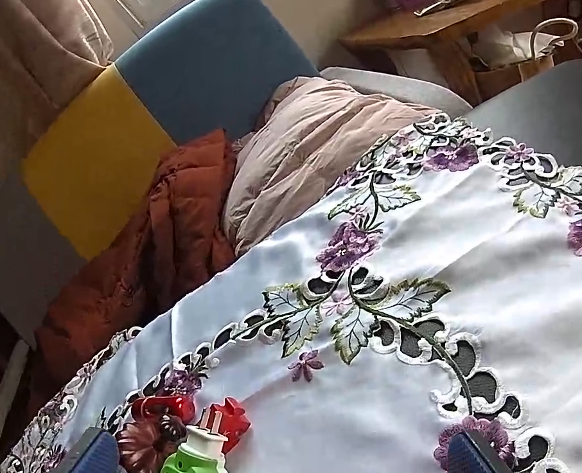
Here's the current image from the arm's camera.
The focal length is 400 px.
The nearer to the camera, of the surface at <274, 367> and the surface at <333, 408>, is the surface at <333, 408>.
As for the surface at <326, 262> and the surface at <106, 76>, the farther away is the surface at <106, 76>.
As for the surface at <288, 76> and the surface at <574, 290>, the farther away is the surface at <288, 76>.
